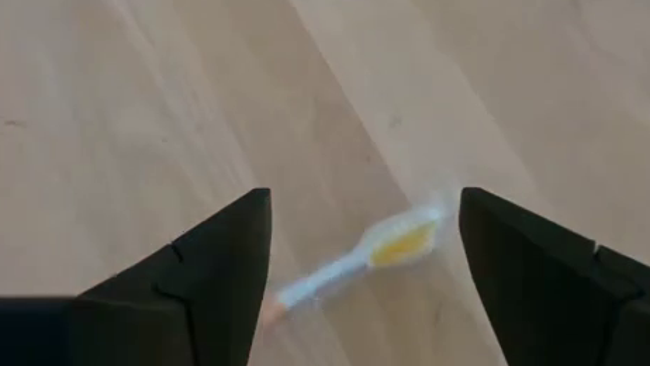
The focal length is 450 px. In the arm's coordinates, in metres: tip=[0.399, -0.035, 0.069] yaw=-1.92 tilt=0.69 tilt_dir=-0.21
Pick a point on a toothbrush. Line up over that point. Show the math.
Toothbrush: pixel (398, 240)
Where the gripper would land: (368, 230)
Error right in the image ≈ 0.011 m
Error up in the image ≈ -0.004 m
Image right, in the arm's axes = (cos(yaw), sin(yaw)) = (cos(-1.92), sin(-1.92)) = (-0.342, -0.940)
Image up, in the arm's axes = (-sin(yaw), cos(yaw)) = (0.940, -0.342)
Move = error right * image right + error up * image up = 0.011 * (-0.342, -0.940) + (-0.004) * (0.940, -0.342) = (-0.008, -0.009) m
Goal = tip + move = (0.399, -0.035) + (-0.008, -0.009) = (0.391, -0.044) m
Length of the move = sqrt((-0.008)^2 + (-0.009)^2) = 0.012 m
Lined up before moving (within 0.02 m)? 0.012 < 0.02, so yes
